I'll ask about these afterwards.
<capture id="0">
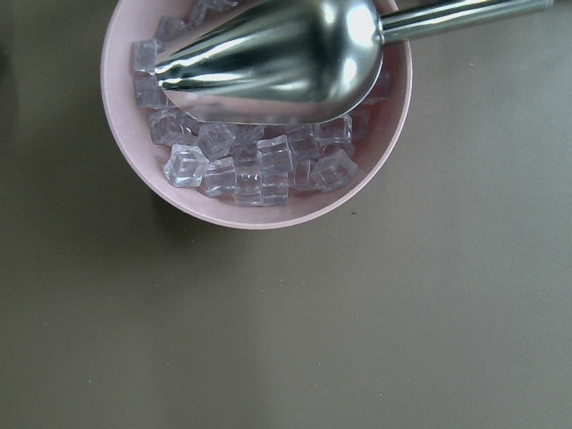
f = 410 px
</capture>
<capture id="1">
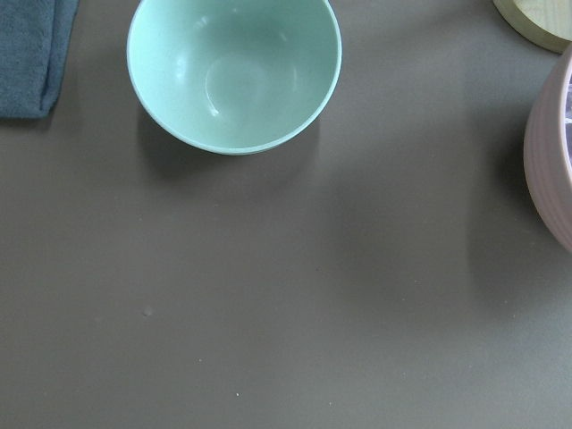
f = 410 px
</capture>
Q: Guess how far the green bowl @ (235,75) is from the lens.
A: 308 millimeters.
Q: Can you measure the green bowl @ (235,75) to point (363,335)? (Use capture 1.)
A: 212 millimeters.
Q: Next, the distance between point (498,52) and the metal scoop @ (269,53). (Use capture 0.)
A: 223 millimeters.
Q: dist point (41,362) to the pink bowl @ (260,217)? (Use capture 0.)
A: 249 millimeters.
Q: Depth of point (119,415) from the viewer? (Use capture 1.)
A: 285 millimeters.
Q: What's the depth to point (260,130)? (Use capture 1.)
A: 296 millimeters.
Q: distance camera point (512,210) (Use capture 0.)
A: 358 millimeters.
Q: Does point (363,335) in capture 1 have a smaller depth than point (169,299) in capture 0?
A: Yes.
